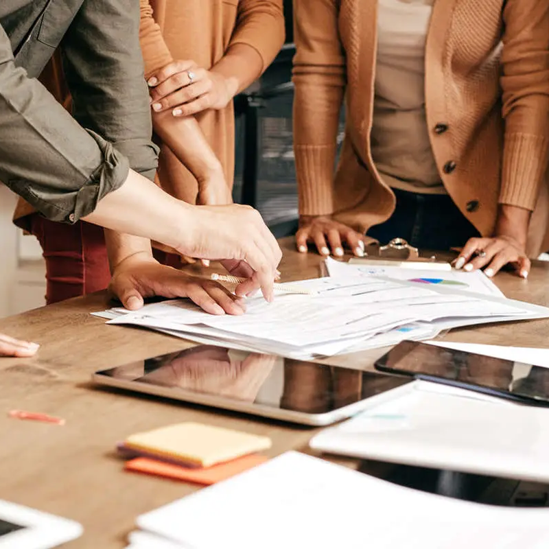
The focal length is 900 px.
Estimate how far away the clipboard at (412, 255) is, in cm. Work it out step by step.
Endpoints: (348, 260), (452, 267)
True span ≈ 18.3 cm
Span in pixels = √((452 - 348)² + (267 - 260)²) = 104 px
Depth = focal length · true span / span in pixels = 900 · 18.3 / 104 = 158.4 cm
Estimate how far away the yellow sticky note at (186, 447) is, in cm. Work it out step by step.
Endpoints: (118, 448), (271, 443)
True span ≈ 10.3 cm
Span in pixels = √((271 - 118)² + (448 - 443)²) = 153 px
Depth = focal length · true span / span in pixels = 900 · 10.3 / 153 = 60.6 cm
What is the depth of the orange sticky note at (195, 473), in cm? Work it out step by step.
Endpoints: (124, 464), (267, 460)
True span ≈ 9.4 cm
Span in pixels = √((267 - 124)² + (464 - 460)²) = 143 px
Depth = focal length · true span / span in pixels = 900 · 9.4 / 143 = 59.2 cm
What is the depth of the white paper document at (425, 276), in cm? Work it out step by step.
Endpoints: (323, 263), (495, 284)
True span ≈ 27.9 cm
Span in pixels = √((495 - 323)² + (284 - 263)²) = 173 px
Depth = focal length · true span / span in pixels = 900 · 27.9 / 173 = 145.1 cm
